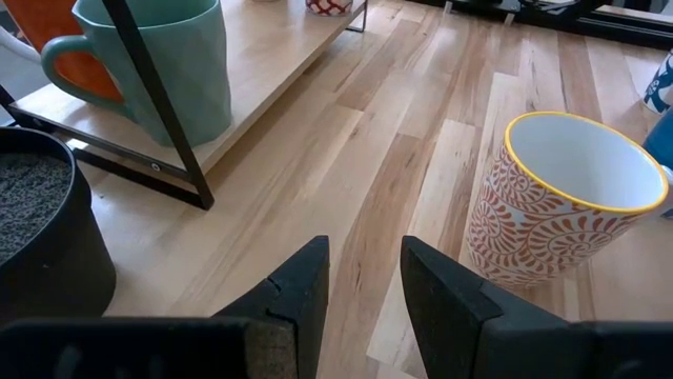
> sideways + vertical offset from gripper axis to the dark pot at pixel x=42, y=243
left by 15.2 centimetres / down by 2.3 centimetres
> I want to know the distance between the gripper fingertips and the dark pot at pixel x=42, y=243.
16.1 centimetres
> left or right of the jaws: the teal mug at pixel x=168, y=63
left
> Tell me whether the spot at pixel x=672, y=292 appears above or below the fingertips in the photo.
below
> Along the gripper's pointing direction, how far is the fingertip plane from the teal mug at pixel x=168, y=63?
13.6 centimetres
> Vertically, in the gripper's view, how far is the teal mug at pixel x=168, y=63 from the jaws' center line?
up by 5.9 centimetres
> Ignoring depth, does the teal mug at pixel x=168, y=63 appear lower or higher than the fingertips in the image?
higher
